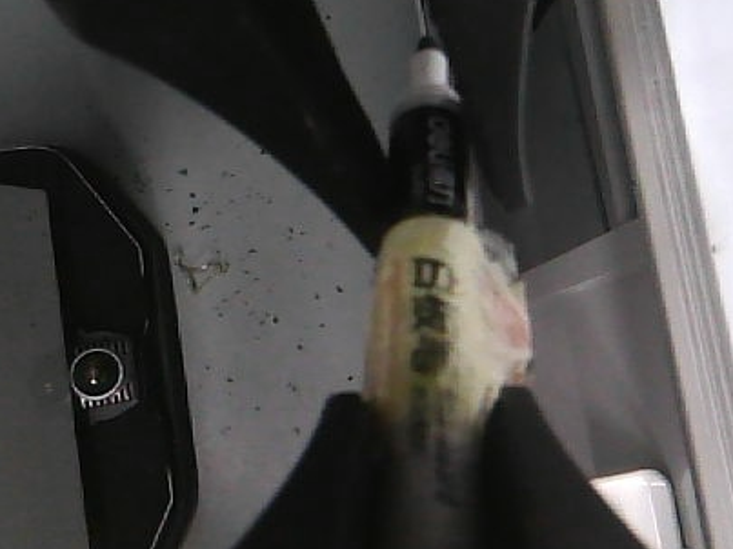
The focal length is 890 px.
### How far is the point at (x=111, y=520) from where the picture was taken?
about 88.6 cm

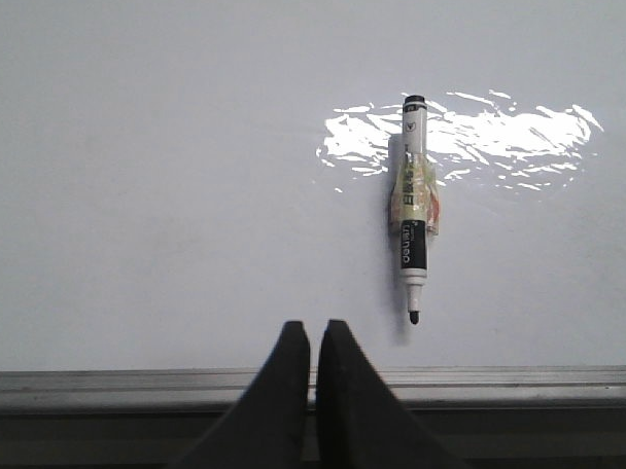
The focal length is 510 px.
### How far is the point at (x=219, y=113) from where the picture was taken?
about 32.8 cm

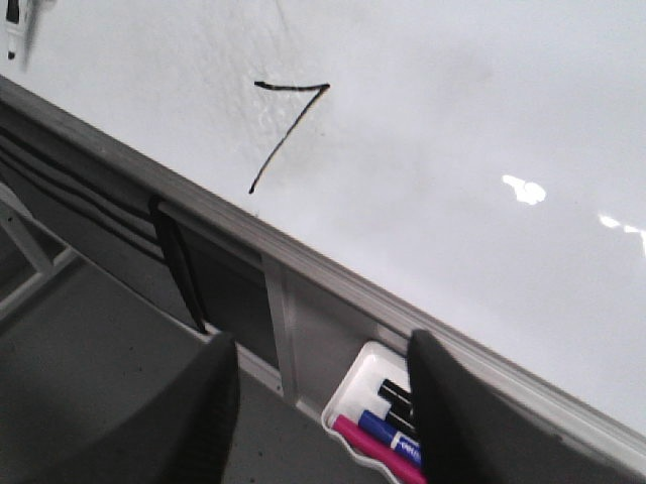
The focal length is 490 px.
### How far is the point at (x=275, y=328) from where the picture was taken?
about 52.8 cm

